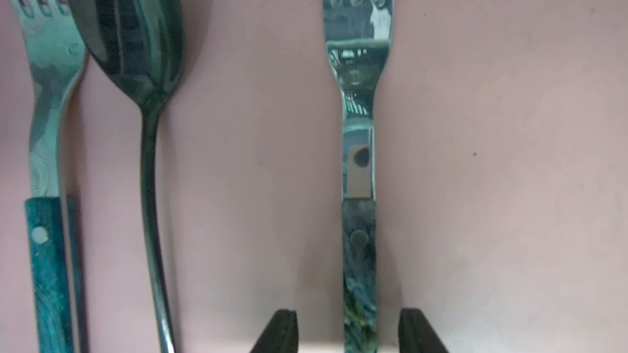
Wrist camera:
How far should the hand move laterally to line up with the teal-handled fork @ column 55, row 49? Give it in cm. Just the number. Use signs: + is right.
Answer:
-11.0
What advance is still needed to bring the fingertips level with the grey-handled fork @ column 356, row 13? Give it in cm. Just the number.
Answer:
4.6
What move in the plane perpendicular to the gripper's axis makes the tool tip face the grey-handled fork @ column 356, row 13 head-on? Give it in cm. Just the number. Positive means right and down.
Answer:
(+0.3, -8.7)
Tell me whether the jaws would still fall short of the teal-handled fork @ column 55, row 49 once pushed 3 cm along their axis. Return a boolean.
Answer:
True
